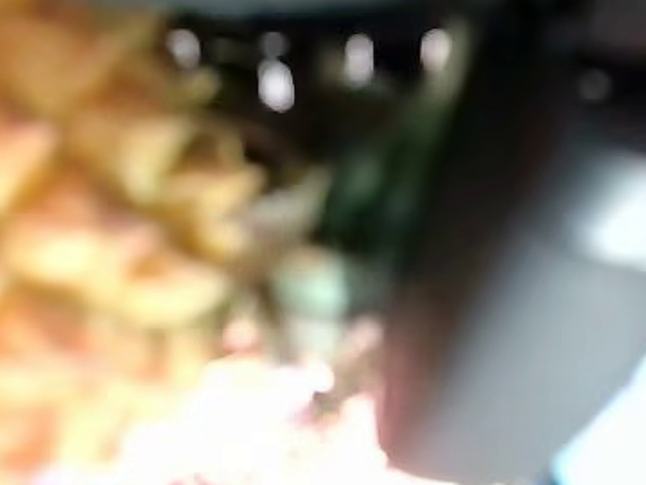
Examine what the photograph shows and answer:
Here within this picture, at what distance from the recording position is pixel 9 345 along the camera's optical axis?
3.68 inches

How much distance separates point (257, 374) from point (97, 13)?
75 mm

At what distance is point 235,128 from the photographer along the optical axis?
0.347 feet

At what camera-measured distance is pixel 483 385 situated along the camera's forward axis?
6.5 centimetres

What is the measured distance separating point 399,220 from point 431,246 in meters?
0.020

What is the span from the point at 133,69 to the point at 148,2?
0.038 metres

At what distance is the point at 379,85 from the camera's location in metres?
0.102

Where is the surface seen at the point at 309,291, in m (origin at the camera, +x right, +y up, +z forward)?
(-0.002, -0.009, 0.104)

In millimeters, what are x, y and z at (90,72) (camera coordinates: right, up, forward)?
(-41, 30, 98)

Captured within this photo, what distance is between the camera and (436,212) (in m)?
0.061

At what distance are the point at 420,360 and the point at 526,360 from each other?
1.5cm

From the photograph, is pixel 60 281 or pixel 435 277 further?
pixel 60 281

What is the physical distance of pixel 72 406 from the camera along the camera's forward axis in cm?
10.2

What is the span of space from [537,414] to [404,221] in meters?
0.029

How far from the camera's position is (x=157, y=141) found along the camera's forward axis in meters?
0.100

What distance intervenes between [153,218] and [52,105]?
25 mm

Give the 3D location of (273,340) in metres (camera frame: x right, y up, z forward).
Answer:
(-0.009, -0.019, 0.109)

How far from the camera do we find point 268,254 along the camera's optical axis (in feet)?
0.347

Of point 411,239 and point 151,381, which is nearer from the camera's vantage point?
point 411,239

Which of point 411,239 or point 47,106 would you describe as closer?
point 411,239

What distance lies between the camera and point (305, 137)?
10.6 cm
